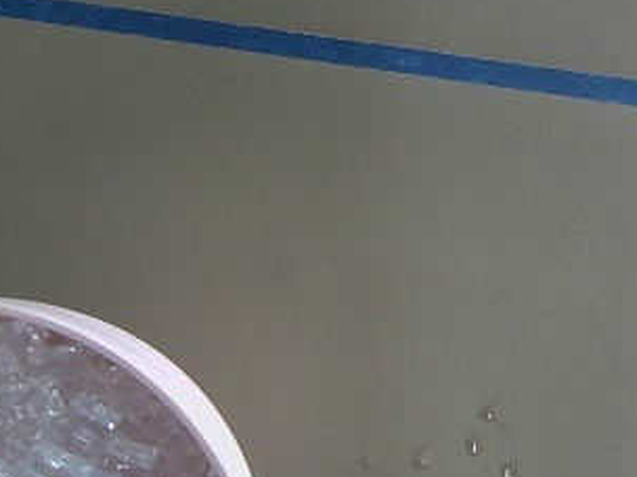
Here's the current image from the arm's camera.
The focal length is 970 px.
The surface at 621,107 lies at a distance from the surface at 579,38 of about 3.2 cm.
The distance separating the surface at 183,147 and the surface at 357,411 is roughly 12.7 cm.
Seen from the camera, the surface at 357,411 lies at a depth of 39.9 cm.
